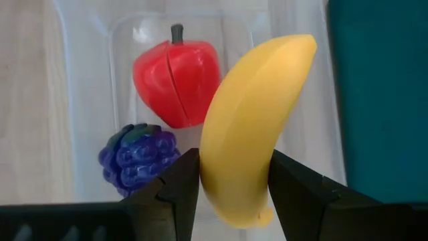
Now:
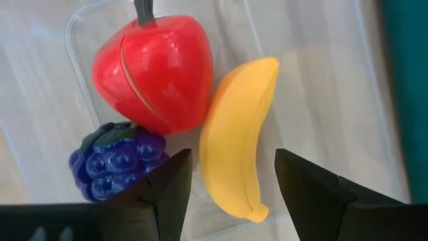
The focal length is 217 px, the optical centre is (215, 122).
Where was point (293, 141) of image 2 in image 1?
hidden
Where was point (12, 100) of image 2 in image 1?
[40, 93]
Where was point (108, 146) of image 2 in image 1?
[133, 141]
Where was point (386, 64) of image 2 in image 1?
[339, 122]
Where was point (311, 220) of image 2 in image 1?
on the gripper
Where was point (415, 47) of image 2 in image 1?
[357, 114]
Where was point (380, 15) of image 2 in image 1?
[336, 87]
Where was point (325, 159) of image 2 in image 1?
hidden
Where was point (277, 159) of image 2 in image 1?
on the gripper
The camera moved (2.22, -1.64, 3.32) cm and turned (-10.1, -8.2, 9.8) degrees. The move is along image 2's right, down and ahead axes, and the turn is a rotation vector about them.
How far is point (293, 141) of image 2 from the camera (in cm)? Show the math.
Same point in image 1: hidden, so can't triangulate
Depth by eye ~ 15.2 cm
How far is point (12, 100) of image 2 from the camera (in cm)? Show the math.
Same point in image 1: (40, 93)
Lens distortion: small
With the camera's turn undone = (40, 93) rotated by (10.1, 8.2, -9.8) degrees = (77, 84)
Parallax in x = 77 - 12 = 65 px
Pixels from centre = 77 - 215 = -138 px
Depth = (focal length * move right - pixels from centre * move ahead) / parallax = (217 * 2.22 - (-138) * 3.32) / 65 = (481.74 - (-458.16)) / 65 = 939.9 / 65 = 14.5 cm
